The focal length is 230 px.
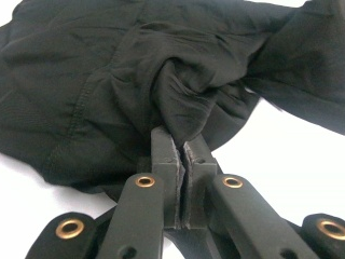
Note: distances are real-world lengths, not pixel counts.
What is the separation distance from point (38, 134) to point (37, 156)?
1.8 centimetres

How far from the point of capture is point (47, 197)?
143 millimetres

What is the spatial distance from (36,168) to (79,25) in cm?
12.6

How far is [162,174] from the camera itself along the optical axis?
0.271ft

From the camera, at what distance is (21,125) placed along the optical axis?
0.154 m

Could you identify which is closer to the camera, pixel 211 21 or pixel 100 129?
pixel 100 129

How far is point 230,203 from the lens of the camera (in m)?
0.064

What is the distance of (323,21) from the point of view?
0.196 meters

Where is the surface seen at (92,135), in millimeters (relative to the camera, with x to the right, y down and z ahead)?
(-54, 4, 154)

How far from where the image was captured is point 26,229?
5.20 inches

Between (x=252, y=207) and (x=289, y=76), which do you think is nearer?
(x=252, y=207)

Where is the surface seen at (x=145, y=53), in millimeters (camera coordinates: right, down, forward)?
(-20, -54, 165)

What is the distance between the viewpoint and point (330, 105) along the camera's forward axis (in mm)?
214

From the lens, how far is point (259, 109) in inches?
9.73

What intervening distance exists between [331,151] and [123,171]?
219 millimetres

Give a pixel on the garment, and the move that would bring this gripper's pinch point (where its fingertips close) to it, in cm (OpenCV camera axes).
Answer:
(97,81), offset (-5.5, -4.3, 5.3)

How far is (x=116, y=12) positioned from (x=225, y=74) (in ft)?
0.367
